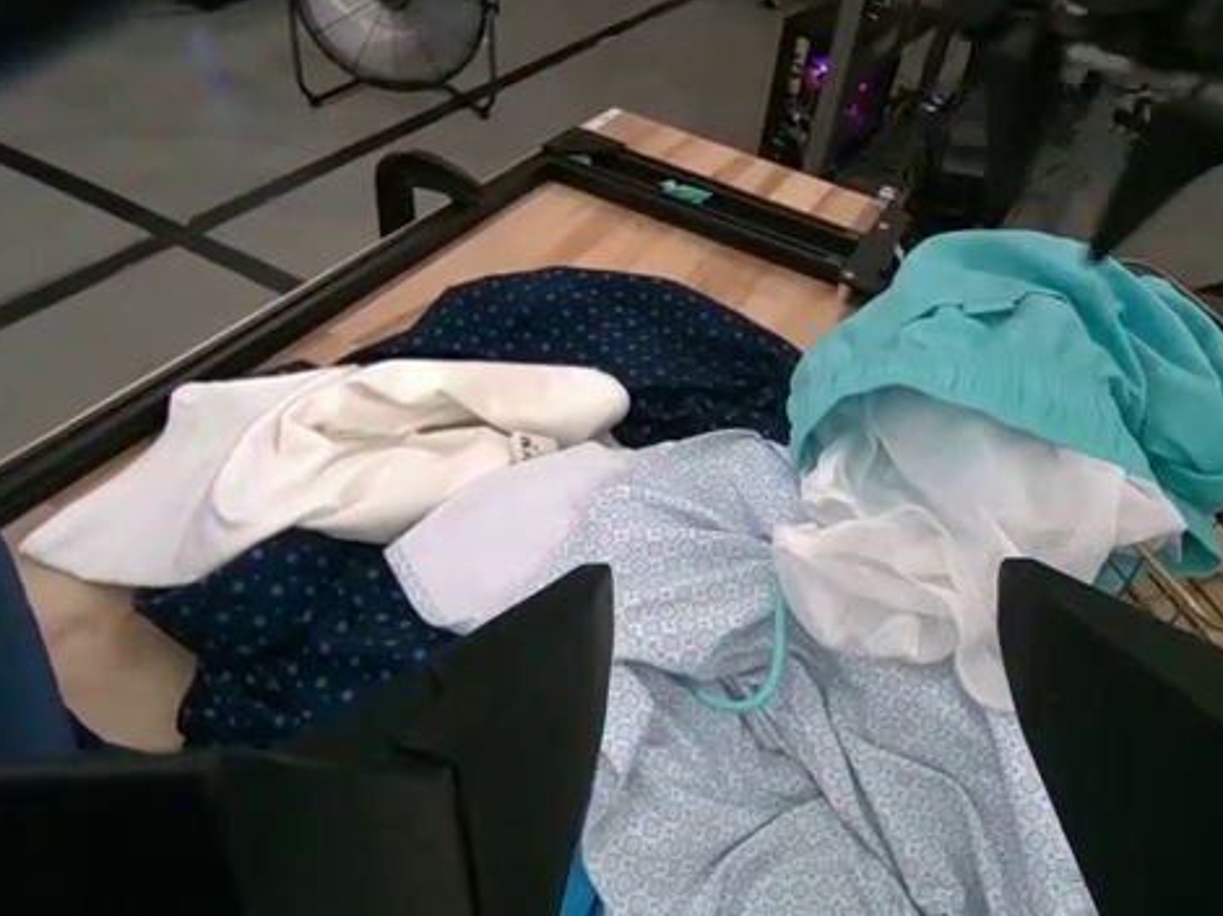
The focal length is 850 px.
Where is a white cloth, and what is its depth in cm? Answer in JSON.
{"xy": [336, 448], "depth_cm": 43.6}
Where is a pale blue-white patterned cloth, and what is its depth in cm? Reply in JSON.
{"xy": [852, 800], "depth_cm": 37.9}
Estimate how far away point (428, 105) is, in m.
2.868
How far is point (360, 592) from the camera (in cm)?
39.7
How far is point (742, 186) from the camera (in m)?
0.864
